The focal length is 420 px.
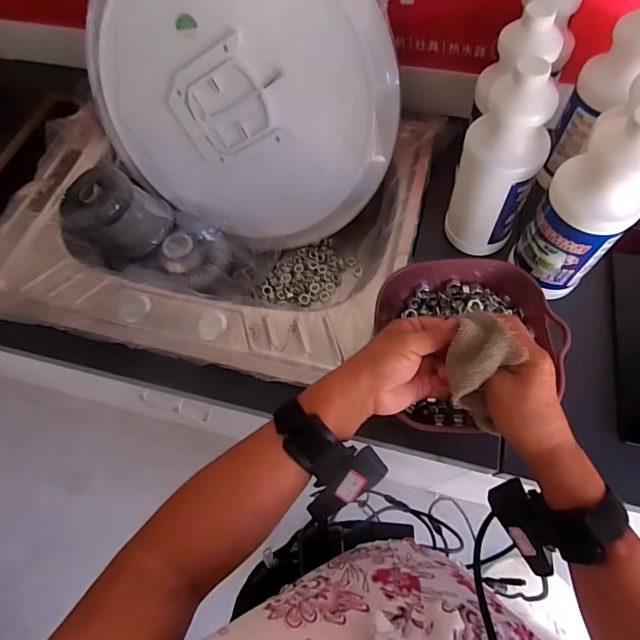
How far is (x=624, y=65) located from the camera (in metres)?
0.396

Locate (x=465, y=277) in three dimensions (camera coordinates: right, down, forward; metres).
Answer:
(0.168, -0.050, 0.472)

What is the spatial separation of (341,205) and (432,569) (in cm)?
45.3

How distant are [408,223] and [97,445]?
124.5 cm

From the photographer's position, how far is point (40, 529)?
50.54 inches

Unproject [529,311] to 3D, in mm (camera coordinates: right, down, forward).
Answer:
(226, -11, 439)

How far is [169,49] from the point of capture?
21.15 inches

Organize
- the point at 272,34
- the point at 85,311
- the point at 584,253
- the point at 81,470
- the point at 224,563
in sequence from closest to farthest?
the point at 224,563
the point at 584,253
the point at 272,34
the point at 85,311
the point at 81,470

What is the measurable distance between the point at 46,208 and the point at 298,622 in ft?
2.036

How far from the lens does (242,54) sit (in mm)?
518

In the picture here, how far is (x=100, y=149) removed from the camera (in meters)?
0.669

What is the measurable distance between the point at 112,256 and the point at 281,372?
1.155ft

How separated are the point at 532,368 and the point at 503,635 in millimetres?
184

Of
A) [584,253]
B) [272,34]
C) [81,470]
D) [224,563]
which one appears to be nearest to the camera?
[224,563]

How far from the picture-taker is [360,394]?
0.371m

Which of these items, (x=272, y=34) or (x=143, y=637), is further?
(x=272, y=34)

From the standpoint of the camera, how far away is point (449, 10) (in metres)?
0.506

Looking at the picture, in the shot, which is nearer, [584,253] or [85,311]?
[584,253]

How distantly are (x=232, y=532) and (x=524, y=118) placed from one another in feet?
1.366

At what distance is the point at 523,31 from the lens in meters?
0.372

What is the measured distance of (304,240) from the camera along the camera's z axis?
664mm

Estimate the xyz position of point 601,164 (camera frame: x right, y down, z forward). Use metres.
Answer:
(0.238, -0.132, 0.330)

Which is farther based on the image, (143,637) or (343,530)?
(343,530)
